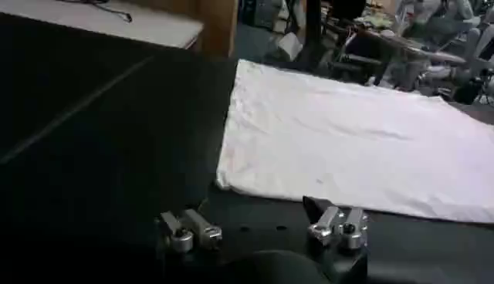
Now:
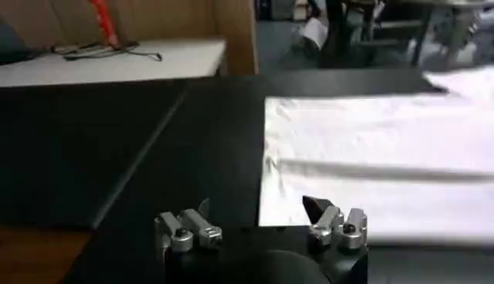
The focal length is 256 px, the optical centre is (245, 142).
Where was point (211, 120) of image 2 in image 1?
[174, 86]
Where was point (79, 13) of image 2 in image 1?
out of view
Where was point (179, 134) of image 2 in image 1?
[135, 91]
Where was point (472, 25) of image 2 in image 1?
[421, 74]
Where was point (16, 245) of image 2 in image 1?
out of view
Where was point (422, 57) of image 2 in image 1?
hidden
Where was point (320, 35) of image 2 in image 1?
[295, 50]
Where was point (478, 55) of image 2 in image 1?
hidden
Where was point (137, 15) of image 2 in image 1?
out of view
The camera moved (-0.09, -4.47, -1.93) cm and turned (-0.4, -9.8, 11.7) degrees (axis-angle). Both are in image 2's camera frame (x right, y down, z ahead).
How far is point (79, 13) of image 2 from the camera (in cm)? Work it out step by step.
In image 1: out of view, so can't triangulate
Depth ≈ 143.7 cm
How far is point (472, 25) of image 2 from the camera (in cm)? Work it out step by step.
In image 1: (421, 74)
Lens distortion: small
Corrected for the turn = (421, 74) rotated by (0.4, 9.8, -11.7) degrees = (473, 18)
Parallax in y = 18 − 25 = -7 px, too small to triangulate
Depth ≈ 151.4 cm
